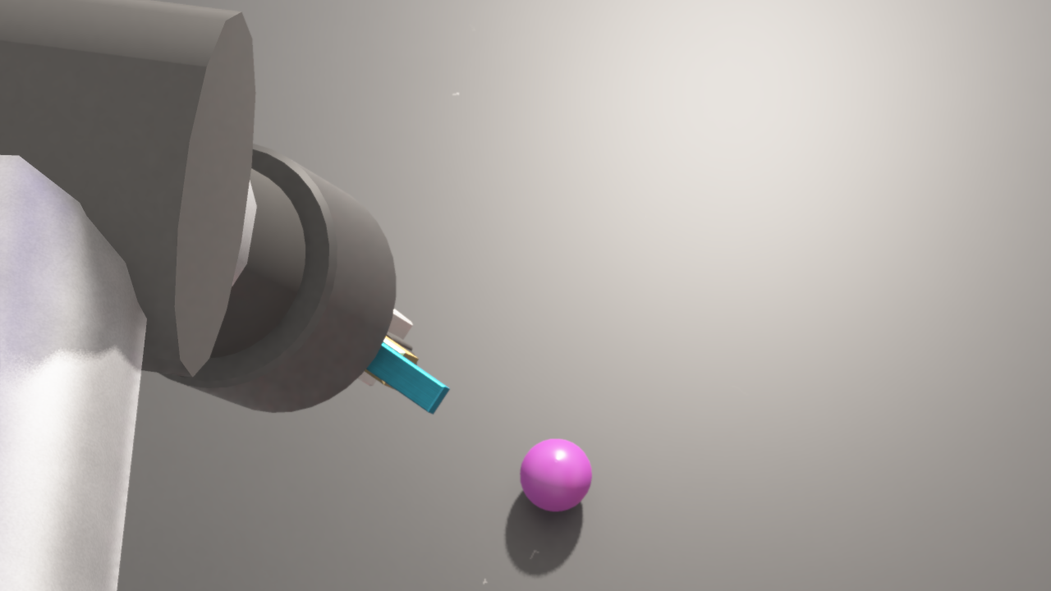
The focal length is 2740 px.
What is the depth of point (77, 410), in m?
0.658
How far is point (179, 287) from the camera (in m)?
0.706
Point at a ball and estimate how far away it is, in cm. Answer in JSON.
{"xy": [556, 474], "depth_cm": 106.2}
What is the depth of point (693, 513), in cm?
108.4
